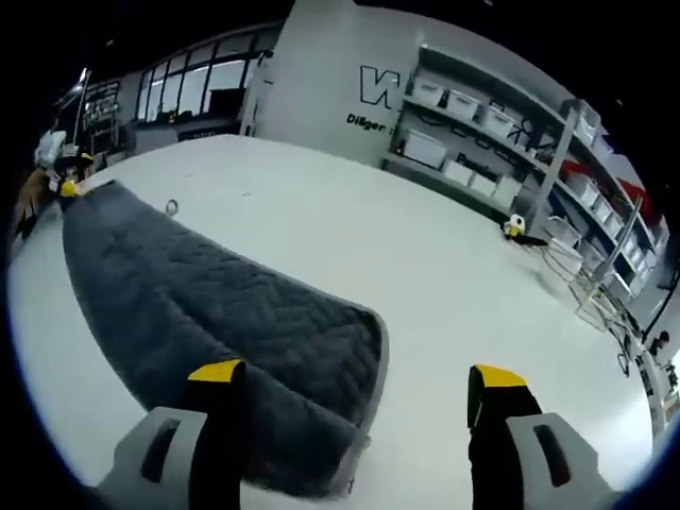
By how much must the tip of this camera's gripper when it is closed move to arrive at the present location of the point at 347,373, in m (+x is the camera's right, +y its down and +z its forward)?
(-0.014, 0.029, 0.034)

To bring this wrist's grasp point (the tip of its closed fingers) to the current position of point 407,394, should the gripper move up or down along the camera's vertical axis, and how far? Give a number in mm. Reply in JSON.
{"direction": "down", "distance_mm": 55}

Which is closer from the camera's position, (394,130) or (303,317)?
(303,317)

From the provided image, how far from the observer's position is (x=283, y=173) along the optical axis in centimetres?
51.5

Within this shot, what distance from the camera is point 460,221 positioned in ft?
1.987

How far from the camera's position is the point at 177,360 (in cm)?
11.9

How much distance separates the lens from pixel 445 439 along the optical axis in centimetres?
13.2

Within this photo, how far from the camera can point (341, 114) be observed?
83.25 inches

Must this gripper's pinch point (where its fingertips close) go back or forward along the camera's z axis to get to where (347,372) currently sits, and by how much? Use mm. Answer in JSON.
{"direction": "forward", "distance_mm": 35}

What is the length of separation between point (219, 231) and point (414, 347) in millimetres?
283

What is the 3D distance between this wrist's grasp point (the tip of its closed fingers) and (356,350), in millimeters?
56

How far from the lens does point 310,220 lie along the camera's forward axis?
355mm

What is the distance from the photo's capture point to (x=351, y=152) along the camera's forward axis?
2343 mm

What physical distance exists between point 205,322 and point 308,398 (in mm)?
107

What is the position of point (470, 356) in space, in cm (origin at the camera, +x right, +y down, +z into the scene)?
(13.3, 10.3, 21.2)

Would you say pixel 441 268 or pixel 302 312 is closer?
pixel 302 312

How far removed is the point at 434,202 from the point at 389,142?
6.193ft

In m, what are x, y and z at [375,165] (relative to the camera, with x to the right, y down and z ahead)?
(0.269, -1.123, 2.348)

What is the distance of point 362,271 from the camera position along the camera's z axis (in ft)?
0.934

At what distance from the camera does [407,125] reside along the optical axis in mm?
2024

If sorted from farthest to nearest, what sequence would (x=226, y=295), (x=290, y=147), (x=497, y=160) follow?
1. (x=497, y=160)
2. (x=290, y=147)
3. (x=226, y=295)

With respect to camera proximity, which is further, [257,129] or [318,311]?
[257,129]

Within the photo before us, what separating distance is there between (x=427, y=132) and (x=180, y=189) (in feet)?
7.832

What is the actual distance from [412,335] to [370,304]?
5.7cm

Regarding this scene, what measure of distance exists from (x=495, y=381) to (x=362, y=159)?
102.34 inches

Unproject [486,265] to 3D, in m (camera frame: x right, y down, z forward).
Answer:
(0.284, 0.000, 0.415)

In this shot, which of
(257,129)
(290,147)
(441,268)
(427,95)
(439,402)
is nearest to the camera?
(439,402)
